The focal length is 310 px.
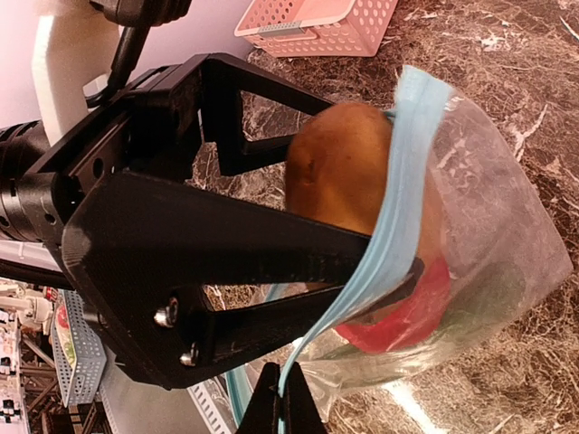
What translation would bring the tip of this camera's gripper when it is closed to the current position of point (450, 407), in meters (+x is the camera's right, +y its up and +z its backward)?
(0.139, -0.105, -0.103)

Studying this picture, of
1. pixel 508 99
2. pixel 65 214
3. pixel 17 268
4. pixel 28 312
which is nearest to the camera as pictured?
pixel 65 214

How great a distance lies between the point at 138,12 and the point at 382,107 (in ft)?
0.977

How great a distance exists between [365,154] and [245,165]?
3.38 inches

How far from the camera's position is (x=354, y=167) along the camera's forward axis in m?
0.092

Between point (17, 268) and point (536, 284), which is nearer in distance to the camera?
point (536, 284)

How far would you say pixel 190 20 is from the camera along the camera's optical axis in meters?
0.470

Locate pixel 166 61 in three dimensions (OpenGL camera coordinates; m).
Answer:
(-0.209, 0.285, -0.493)

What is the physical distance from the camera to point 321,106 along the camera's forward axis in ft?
0.458

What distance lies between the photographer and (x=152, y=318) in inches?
2.39

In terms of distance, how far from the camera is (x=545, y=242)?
18.1 cm

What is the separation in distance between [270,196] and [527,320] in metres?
0.309

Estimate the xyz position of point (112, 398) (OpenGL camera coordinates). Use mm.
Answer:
(-386, -414, -555)

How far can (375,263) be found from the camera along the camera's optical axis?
69mm

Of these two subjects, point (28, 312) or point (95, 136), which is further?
point (28, 312)

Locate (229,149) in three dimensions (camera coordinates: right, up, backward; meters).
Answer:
(-0.027, 0.036, -0.158)

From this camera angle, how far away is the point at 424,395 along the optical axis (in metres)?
0.214

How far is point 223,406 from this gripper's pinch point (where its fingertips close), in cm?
32.7

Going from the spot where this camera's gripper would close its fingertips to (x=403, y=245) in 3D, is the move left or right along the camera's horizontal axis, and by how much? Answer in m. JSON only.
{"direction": "right", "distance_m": 0.029}

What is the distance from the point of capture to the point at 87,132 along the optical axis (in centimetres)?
7.6

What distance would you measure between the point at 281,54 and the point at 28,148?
422 millimetres

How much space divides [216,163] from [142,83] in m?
0.391

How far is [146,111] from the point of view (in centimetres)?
9.3

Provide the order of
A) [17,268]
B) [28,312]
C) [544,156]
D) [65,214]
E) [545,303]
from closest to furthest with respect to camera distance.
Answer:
1. [65,214]
2. [545,303]
3. [544,156]
4. [17,268]
5. [28,312]

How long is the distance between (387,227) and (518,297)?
0.677 ft

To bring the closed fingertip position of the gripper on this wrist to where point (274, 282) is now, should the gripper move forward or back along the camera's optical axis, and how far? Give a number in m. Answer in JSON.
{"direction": "back", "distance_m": 0.030}
